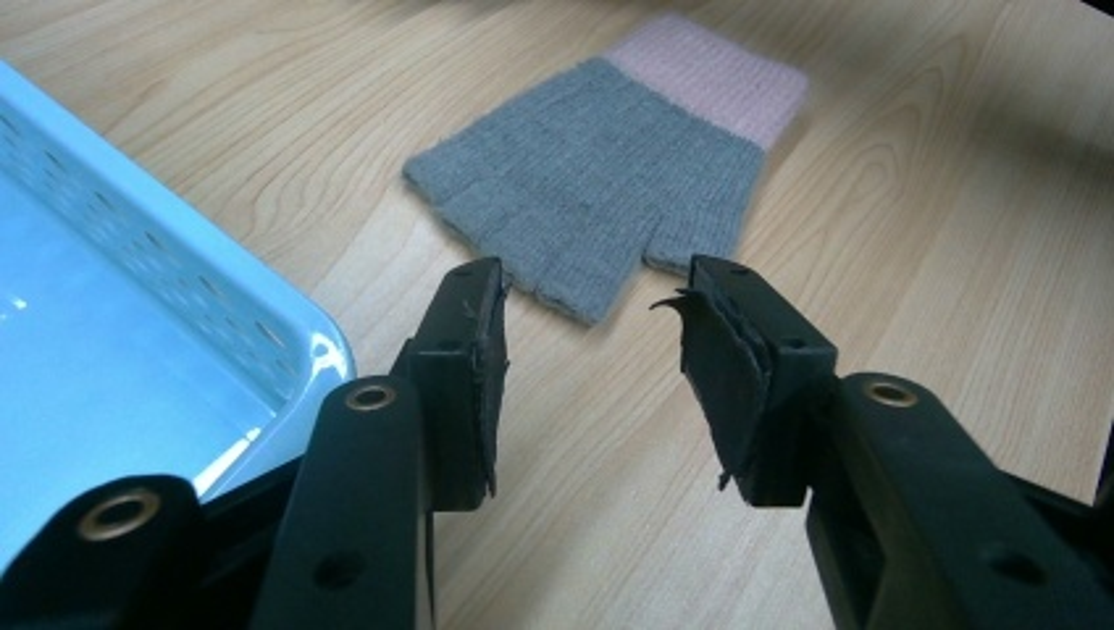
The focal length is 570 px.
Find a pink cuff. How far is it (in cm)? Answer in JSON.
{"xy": [739, 90], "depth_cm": 24.4}
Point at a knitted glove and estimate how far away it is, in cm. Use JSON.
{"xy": [597, 177], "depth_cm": 21.5}
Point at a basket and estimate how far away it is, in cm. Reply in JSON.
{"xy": [174, 360], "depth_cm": 16.6}
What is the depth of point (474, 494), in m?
0.086
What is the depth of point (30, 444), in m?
0.151
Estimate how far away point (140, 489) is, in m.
0.061
